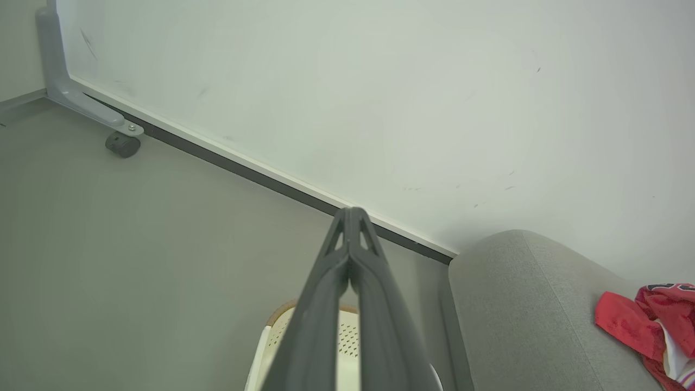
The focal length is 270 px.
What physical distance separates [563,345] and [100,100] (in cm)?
107.0

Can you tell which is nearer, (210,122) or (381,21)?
(381,21)

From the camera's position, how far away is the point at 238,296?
0.522 meters

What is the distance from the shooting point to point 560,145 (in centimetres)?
60.9

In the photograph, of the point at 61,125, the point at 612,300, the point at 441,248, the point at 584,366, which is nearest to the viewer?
the point at 584,366

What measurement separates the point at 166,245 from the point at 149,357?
0.199 m

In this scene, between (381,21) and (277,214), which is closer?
(381,21)

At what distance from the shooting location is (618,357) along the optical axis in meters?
0.398

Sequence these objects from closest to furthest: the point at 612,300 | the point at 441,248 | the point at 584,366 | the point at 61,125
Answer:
1. the point at 584,366
2. the point at 612,300
3. the point at 61,125
4. the point at 441,248

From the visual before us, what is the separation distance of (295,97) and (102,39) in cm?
42.0

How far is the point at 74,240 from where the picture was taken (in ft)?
1.450

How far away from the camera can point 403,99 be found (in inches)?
22.49

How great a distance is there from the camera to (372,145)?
64.7 centimetres

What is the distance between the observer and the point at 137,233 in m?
0.505

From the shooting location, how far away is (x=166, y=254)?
507 mm

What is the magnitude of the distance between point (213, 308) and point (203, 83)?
47.0 centimetres

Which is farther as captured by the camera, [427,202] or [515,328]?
[427,202]

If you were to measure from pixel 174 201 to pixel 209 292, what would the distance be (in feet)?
0.740

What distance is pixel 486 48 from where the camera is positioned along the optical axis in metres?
0.501

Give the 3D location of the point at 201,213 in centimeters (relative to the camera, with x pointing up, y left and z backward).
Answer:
(-6.0, 32.9, -60.1)

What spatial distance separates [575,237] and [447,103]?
618mm

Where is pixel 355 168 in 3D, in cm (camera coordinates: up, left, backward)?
(5.0, -2.5, -69.1)

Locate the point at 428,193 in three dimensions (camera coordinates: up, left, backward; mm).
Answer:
(-17, -223, -723)
